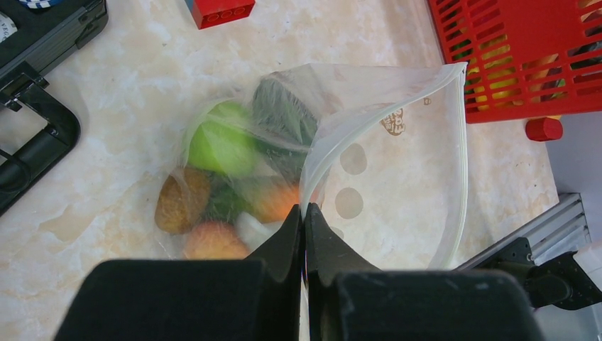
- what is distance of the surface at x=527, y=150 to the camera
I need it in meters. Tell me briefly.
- Looks like 0.588 m.
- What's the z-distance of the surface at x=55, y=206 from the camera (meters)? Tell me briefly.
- Somewhere near 0.278 m.
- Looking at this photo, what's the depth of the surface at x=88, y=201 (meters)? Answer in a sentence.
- The surface at x=88, y=201 sits about 0.289 m away.
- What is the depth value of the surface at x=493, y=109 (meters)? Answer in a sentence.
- It's roughly 0.450 m from the lens.
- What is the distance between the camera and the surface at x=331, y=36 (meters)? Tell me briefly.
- Roughly 0.415 m from the viewpoint.
